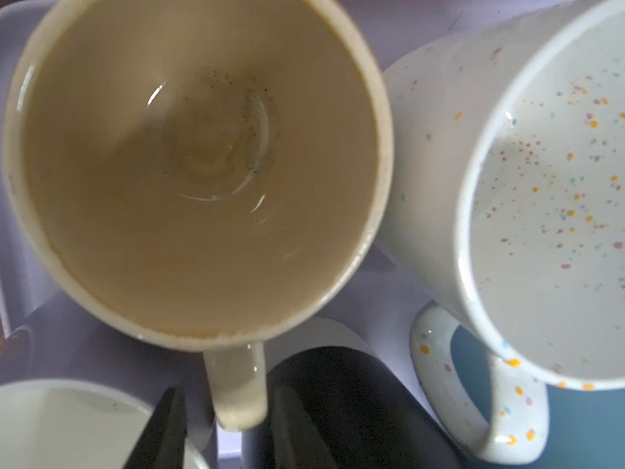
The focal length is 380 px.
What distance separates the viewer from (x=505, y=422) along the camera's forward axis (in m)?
0.125

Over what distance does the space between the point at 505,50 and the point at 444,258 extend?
4.6cm

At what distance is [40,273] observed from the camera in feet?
0.513

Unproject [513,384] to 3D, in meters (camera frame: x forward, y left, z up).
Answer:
(0.125, -0.054, -0.038)

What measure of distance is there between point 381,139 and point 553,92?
4.06 inches

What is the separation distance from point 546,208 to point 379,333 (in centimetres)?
9.1

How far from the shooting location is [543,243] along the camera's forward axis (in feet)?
0.536

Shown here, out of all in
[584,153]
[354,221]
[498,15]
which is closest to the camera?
[354,221]

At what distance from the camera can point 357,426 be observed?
0.125 m

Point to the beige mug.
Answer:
(194, 139)

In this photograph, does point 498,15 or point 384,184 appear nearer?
point 384,184

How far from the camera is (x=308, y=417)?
0.086 meters

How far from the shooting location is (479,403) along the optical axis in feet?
0.468

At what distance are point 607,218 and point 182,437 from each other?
14.9 cm

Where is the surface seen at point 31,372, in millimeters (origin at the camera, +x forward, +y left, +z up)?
(91, 75, -35)

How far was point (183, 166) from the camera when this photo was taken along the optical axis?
0.455 ft

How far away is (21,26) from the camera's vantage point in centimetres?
12.2

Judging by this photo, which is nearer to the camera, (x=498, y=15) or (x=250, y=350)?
(x=250, y=350)
